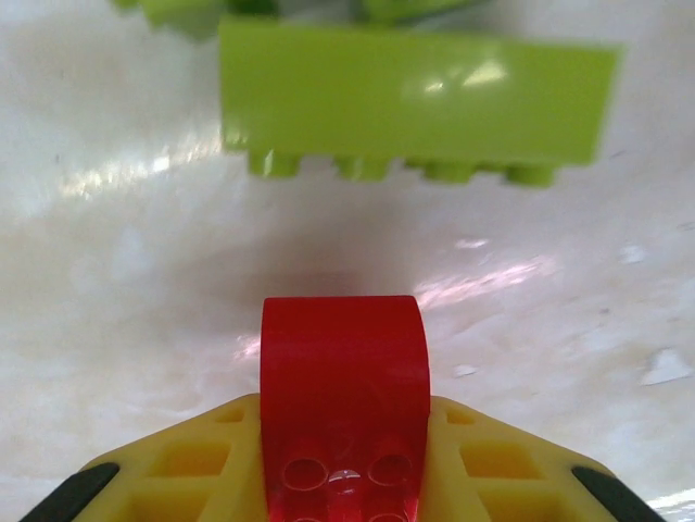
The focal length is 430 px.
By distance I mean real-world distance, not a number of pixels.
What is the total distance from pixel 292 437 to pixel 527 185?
64mm

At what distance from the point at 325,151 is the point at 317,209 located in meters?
0.04

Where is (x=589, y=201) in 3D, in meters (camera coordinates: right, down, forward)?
(0.064, -0.016, 0.109)

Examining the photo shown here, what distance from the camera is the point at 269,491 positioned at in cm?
7.1

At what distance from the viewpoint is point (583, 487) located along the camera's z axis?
5.9 cm

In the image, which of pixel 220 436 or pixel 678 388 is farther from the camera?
pixel 678 388

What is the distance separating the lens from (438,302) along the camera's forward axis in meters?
0.12

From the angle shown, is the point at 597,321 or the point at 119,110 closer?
the point at 119,110

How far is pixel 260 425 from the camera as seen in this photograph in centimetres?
7.8

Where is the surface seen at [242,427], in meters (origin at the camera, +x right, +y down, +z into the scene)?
(-0.017, 0.029, 0.076)

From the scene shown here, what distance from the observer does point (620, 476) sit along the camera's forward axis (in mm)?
143

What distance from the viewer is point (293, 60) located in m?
0.06

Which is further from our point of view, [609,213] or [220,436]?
[609,213]

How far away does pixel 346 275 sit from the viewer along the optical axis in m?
0.11

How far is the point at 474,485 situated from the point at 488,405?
74 mm

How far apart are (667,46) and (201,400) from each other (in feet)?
0.48

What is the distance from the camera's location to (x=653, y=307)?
4.77 inches

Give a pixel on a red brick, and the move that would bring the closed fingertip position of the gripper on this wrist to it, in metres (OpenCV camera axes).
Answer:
(345, 360), offset (0.000, -0.016, -0.013)
